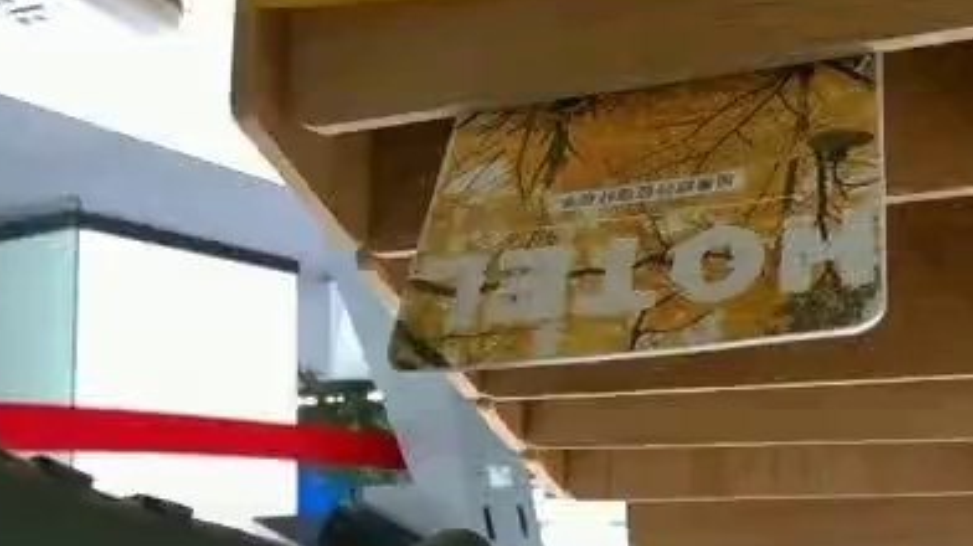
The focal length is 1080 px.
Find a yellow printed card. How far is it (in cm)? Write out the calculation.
Position in the image: (656, 219)
Edge pixels: (420, 245), (881, 191)
Size in pixels = √((881 - 420)² + (245 - 191)²) = 464 px
Actual size ≈ 5.3 cm
Depth = focal length · actual size / size in pixels = 1080 · 5.3 / 464 = 12.3 cm
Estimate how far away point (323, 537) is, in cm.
137.0
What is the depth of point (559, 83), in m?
0.132
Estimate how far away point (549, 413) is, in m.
0.224
